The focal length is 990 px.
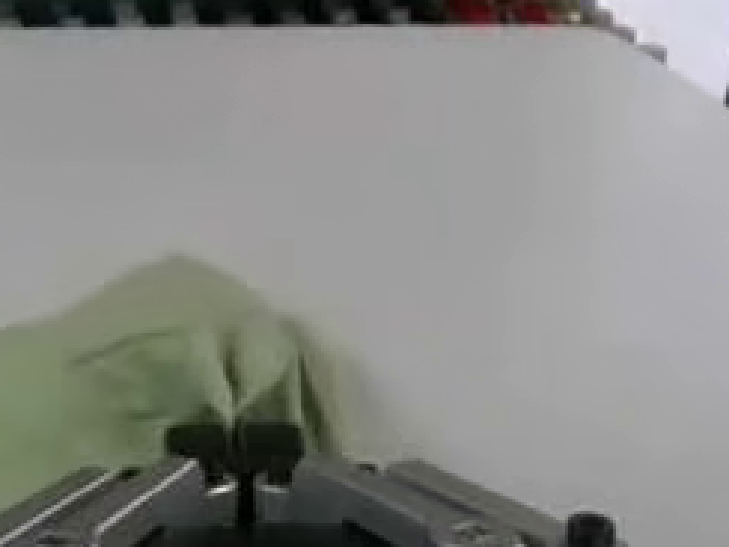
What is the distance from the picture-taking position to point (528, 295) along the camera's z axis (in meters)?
0.358

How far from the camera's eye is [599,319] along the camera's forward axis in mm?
350

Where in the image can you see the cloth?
[144, 337]

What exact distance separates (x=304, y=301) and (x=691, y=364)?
12.5 cm

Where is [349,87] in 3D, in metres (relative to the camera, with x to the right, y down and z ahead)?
(-0.009, -0.095, 0.504)

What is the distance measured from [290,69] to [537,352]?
0.821ft

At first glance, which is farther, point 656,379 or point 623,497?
point 656,379

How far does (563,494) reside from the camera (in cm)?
27.5

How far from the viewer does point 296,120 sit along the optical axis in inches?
18.28

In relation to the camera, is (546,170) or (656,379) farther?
(546,170)

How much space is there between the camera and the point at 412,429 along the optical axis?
0.290 meters

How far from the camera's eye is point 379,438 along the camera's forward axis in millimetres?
284

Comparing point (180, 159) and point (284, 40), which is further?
point (284, 40)

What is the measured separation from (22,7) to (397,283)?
3.323 ft

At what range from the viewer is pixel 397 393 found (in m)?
0.302

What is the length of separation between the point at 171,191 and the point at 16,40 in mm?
188

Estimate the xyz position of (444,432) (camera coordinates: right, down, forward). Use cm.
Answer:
(2.1, 4.5, 29.0)

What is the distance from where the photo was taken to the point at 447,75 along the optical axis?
53.6 cm
